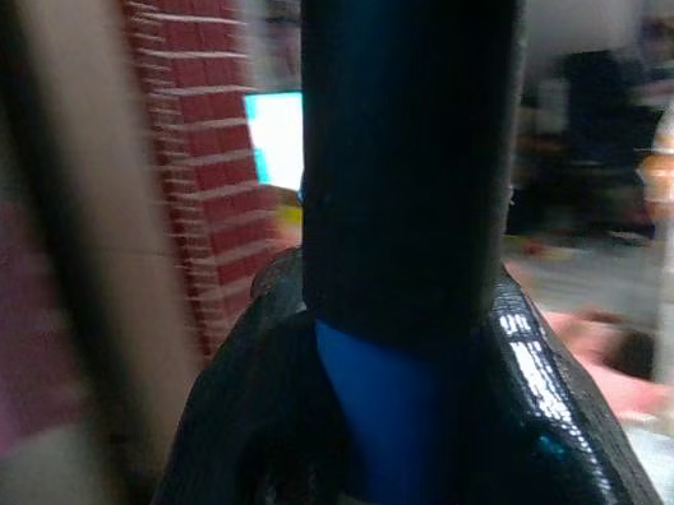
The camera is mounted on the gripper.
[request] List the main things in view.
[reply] black and blue rod, black gripper fingers, red brick-patterned surface, bright screen
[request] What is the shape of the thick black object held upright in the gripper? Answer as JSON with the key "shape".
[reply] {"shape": "cylinder"}
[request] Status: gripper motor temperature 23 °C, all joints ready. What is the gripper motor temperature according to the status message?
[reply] 23 °C
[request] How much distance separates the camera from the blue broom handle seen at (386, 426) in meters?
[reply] 0.062
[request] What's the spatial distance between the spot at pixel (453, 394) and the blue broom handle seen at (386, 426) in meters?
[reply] 0.009
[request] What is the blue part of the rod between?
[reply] the black gripper fingers
